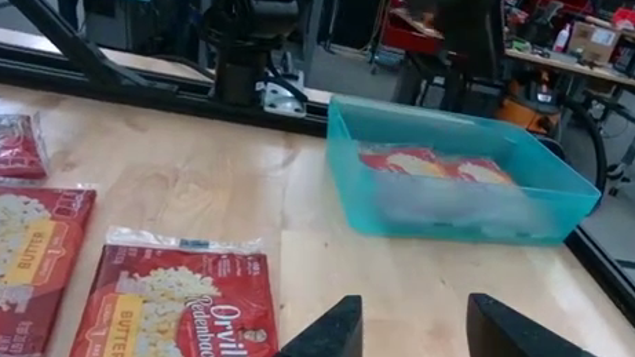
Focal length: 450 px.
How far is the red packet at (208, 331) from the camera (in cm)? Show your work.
Actual span ≈ 10.4 cm
Edge pixels: (85, 314), (276, 341)
Apparent span = √((276 - 85)² + (341 - 314)²) = 193 px
Depth = focal length · actual span / apparent span = 450 · 10.4 / 193 = 24.2 cm
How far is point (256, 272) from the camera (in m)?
0.310
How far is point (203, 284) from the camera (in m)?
0.284
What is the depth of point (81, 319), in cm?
23.8
